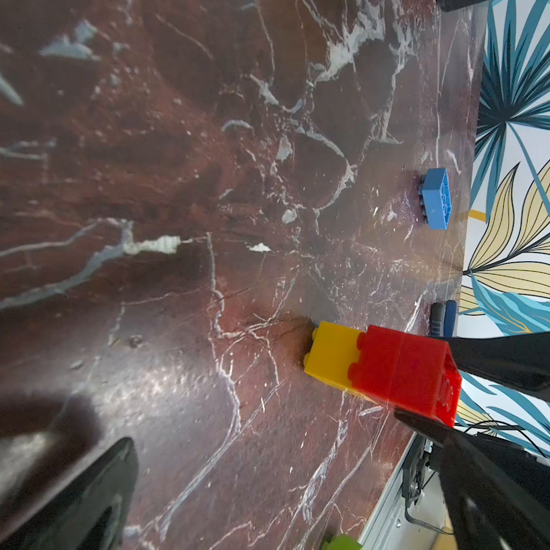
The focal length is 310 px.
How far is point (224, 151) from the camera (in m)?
0.129
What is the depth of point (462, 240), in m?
0.628
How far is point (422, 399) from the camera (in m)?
0.133
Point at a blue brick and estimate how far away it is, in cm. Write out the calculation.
Position in the image: (436, 198)
Edges: (431, 169), (439, 229)
Size in the image = sqrt((439 - 431)**2 + (229 - 169)**2) = 61 px
True size ~ 7.2 cm
Distance = focal length * true size / size in the image = 310 * 7.2 / 61 = 36.6 cm
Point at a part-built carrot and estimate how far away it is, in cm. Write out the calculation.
Position in the image: (383, 369)
Edges: (375, 401), (398, 331)
Size in the image = sqrt((398 - 375)**2 + (401 - 331)**2) = 74 px
True size ~ 3.4 cm
Distance = focal length * true size / size in the image = 310 * 3.4 / 74 = 14.2 cm
